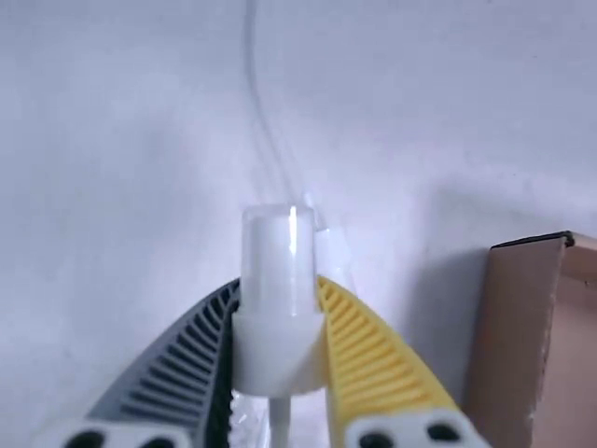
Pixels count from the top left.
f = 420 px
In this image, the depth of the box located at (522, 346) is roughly 0.173 metres.
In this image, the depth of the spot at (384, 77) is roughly 0.225 metres.
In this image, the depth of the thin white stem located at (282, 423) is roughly 0.109 metres.
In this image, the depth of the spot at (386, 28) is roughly 0.231 metres.
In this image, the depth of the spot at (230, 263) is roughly 0.194 metres.
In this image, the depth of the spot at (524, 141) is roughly 0.228 metres.
